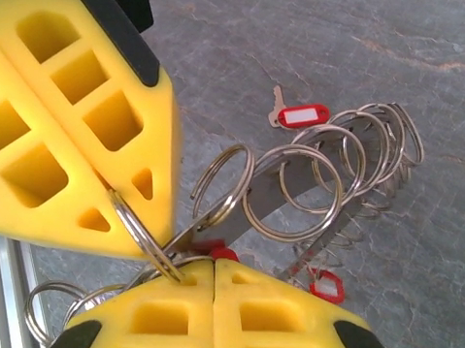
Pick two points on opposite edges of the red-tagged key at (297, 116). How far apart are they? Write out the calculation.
Actual span ~ 5.0 cm
Edge pixels: (278, 119), (329, 112)
Span in pixels = sqrt((329 - 278)**2 + (119 - 112)**2) = 51 px
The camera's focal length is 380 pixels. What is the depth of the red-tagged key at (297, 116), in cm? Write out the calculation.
Distance from the camera = focal length * actual span / span in pixels = 380 * 5.0 / 51 = 37.3 cm
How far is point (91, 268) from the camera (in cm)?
32.2
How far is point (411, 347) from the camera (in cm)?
24.3
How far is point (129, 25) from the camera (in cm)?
8.4
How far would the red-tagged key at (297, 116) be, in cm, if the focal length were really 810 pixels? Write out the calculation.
Distance from the camera = focal length * actual span / span in pixels = 810 * 5.0 / 51 = 79.4 cm
